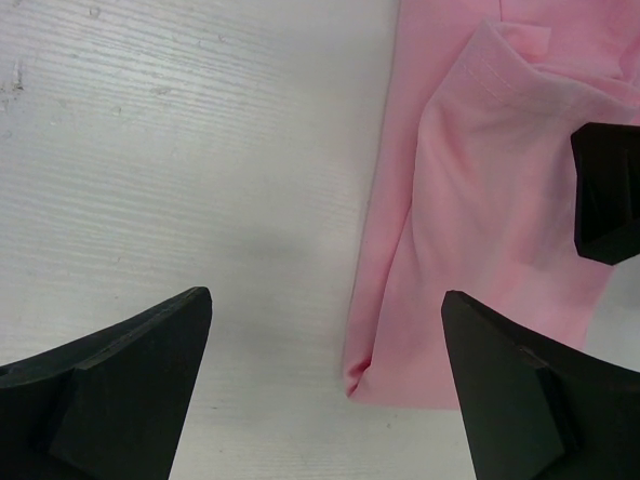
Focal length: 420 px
[request] If you want to line up with the pink cloth located at x=505, y=68, is it a left or a right move?
[reply] Right.
[request] What is the projected distance from the fingertips to the pink cloth located at x=505, y=68 along the approach direction?
[reply] 0.129m.
